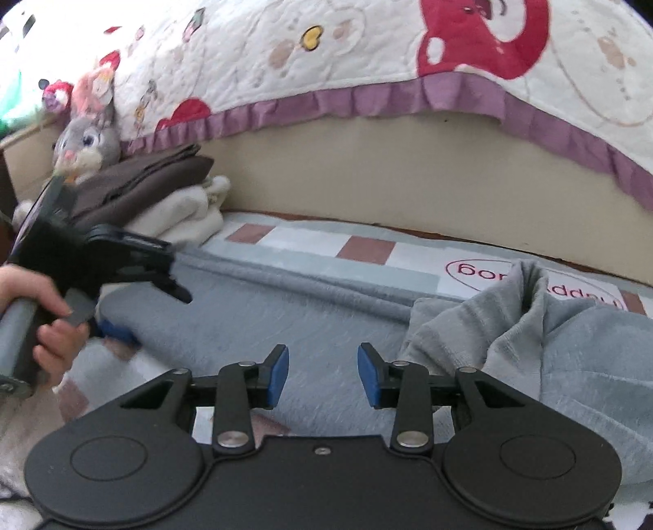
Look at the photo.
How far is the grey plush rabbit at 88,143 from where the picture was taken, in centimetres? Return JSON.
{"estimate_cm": 58.4}

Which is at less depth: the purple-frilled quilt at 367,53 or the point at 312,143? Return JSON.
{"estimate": "purple-frilled quilt at 367,53"}

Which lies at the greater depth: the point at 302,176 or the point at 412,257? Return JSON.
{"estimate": "point at 302,176"}

